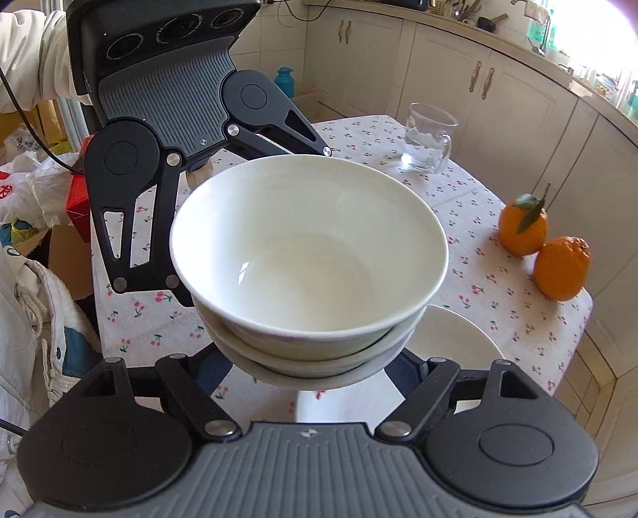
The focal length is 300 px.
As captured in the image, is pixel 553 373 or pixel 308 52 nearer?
pixel 553 373

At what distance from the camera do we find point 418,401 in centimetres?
6.8

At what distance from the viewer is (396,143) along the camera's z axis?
1.640 feet

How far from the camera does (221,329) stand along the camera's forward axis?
0.09 m

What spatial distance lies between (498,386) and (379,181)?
107 mm

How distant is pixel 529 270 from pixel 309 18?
1915 mm

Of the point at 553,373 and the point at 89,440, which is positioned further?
the point at 553,373

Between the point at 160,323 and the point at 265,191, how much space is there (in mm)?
186

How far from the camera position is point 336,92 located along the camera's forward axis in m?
1.57

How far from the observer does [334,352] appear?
0.08 meters

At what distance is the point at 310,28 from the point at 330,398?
6.737ft

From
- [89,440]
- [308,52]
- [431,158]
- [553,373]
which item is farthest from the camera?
[308,52]

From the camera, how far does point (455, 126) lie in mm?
369

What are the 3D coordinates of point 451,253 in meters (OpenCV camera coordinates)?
(0.176, -0.026, 0.342)

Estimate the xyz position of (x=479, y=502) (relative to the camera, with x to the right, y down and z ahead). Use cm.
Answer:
(2.8, 3.8, 3.2)

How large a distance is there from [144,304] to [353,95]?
5.400 feet

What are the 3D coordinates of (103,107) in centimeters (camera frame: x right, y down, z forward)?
(-10.4, -8.3, 10.4)

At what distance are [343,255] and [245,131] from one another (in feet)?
0.29

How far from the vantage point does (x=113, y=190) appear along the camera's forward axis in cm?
11.6

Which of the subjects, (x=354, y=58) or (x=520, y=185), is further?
(x=354, y=58)

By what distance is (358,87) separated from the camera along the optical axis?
139.4 centimetres

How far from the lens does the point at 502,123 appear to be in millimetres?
844

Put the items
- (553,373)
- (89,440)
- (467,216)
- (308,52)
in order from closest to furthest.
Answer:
(89,440) → (553,373) → (467,216) → (308,52)
